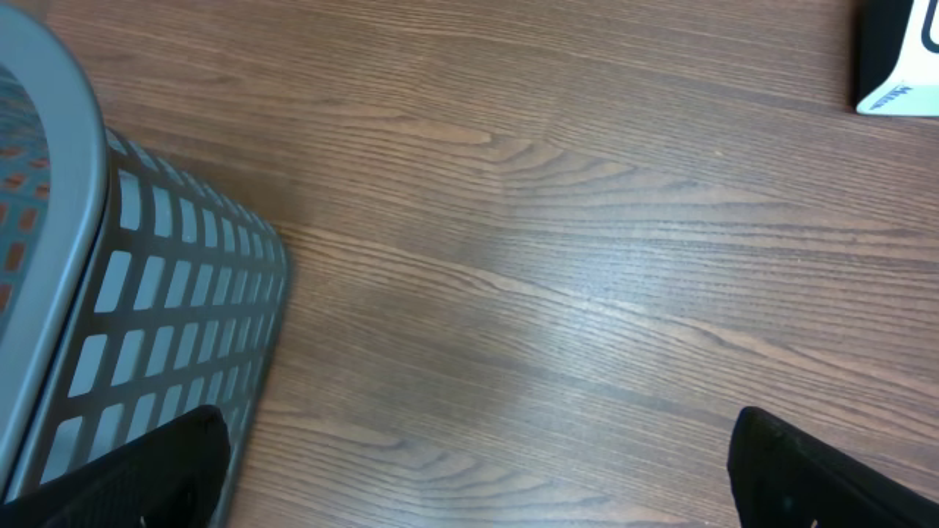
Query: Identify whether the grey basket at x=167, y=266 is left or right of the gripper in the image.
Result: Left.
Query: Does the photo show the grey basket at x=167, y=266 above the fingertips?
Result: Yes.
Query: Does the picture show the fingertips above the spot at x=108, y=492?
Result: Yes.
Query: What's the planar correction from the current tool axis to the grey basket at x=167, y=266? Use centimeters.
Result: 15 cm left, then 3 cm down.
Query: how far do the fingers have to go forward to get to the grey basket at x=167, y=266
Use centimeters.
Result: 14 cm.
